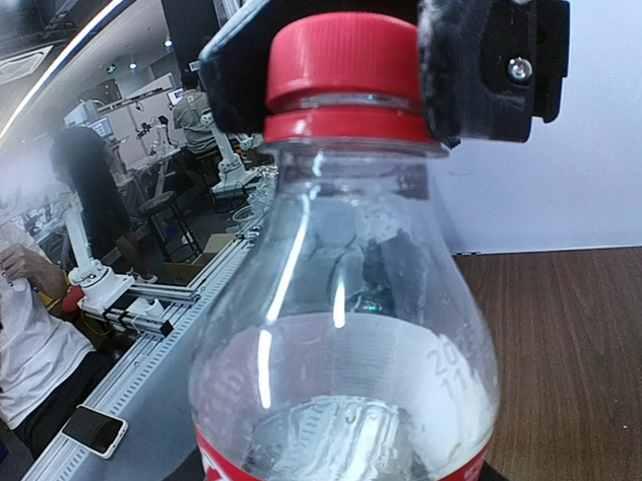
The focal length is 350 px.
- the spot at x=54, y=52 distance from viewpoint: 3.1 meters
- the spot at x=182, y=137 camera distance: 3.3 meters
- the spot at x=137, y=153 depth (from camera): 3.2 meters
